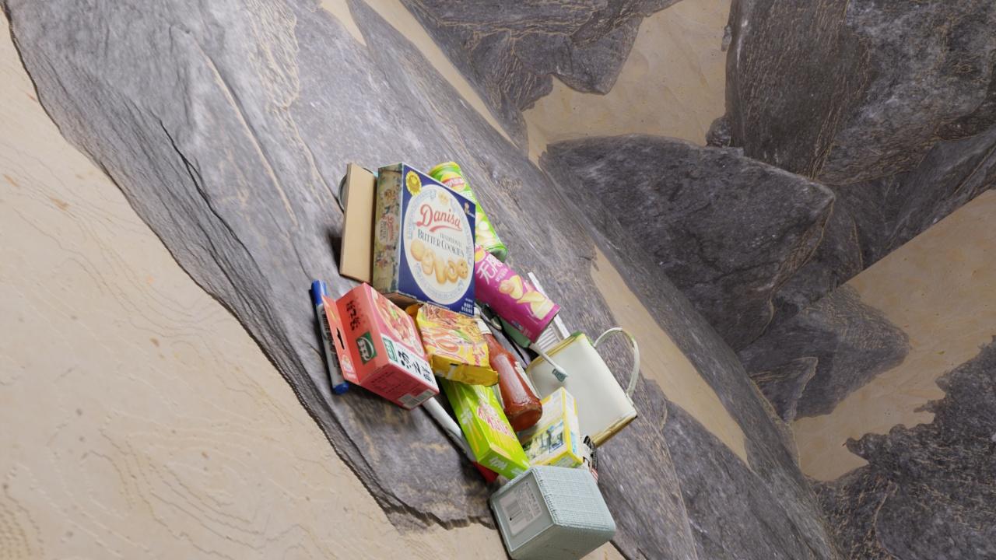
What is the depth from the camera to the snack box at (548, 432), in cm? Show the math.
Edge pixels: (562, 387), (561, 467)
Real size across the view ≈ 10.5 cm
Size in pixels = √((562 − 561)² + (467 − 387)²) = 80 px
Focal length ≈ 710 px
Depth = focal length × real size / size in pixels = 710 × 10.5 / 80 = 93.2 cm
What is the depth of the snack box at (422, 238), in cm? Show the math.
Edge pixels: (403, 162), (403, 306)
Real size across the view ≈ 19.8 cm
Size in pixels = 306 − 162 = 144 px
Depth = focal length × real size / size in pixels = 710 × 19.8 / 144 = 97.6 cm
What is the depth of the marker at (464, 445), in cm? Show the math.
Edge pixels: (427, 400), (495, 480)
Real size across the view ≈ 12.3 cm
Size in pixels = √((495 − 427)² + (480 − 400)²) = 105 px
Depth = focal length × real size / size in pixels = 710 × 12.3 / 105 = 83.2 cm
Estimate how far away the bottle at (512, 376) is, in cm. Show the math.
Edge pixels: (476, 306), (531, 427)
Real size across the view ≈ 18.7 cm
Size in pixels = √((531 − 476)² + (427 − 306)²) = 133 px
Depth = focal length × real size / size in pixels = 710 × 18.7 / 133 = 99.8 cm
